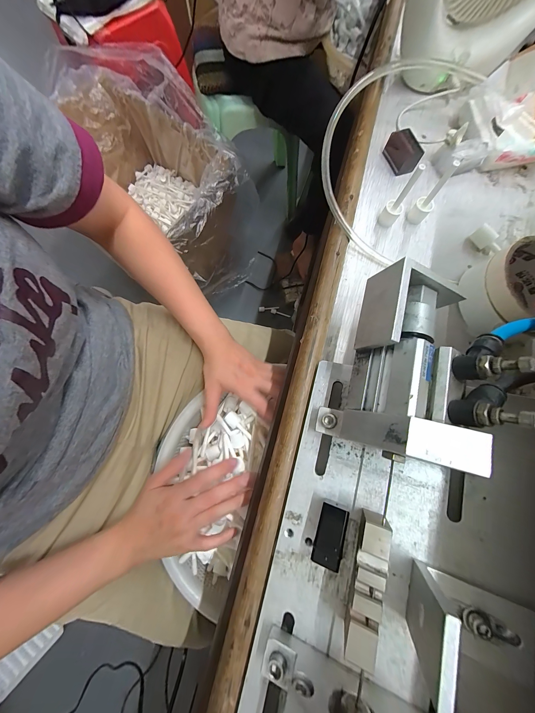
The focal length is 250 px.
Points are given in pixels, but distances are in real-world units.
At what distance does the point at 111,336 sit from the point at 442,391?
340 millimetres

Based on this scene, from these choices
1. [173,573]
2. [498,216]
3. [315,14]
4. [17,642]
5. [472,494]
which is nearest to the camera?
[472,494]

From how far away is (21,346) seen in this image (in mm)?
170

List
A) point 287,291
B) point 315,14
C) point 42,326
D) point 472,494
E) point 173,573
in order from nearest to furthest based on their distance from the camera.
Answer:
point 472,494 → point 42,326 → point 173,573 → point 315,14 → point 287,291

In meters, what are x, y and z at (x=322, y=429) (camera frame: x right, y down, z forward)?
(0.043, 0.057, 0.197)

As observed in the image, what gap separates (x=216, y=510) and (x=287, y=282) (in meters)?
0.87

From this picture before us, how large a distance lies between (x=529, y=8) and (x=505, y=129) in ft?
0.53

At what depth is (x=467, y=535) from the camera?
6.41 inches

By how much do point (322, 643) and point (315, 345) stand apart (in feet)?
0.70

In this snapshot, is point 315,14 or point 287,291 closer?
point 315,14

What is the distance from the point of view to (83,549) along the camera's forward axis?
27.1 centimetres

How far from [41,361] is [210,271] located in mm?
515

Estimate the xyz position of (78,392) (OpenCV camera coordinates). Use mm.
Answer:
(-191, 36, 254)

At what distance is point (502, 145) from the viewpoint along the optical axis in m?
0.28

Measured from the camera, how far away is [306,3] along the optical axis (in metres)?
0.52

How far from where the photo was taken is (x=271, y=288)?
102.6cm

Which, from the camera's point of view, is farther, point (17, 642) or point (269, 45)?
point (269, 45)

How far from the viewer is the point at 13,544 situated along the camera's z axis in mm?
271

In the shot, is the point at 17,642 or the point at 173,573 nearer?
the point at 17,642

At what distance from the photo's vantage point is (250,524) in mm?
261

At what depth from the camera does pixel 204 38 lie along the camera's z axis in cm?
69.0

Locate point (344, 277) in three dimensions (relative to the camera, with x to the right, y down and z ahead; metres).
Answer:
(0.082, -0.084, 0.268)

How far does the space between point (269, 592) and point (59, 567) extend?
0.750ft
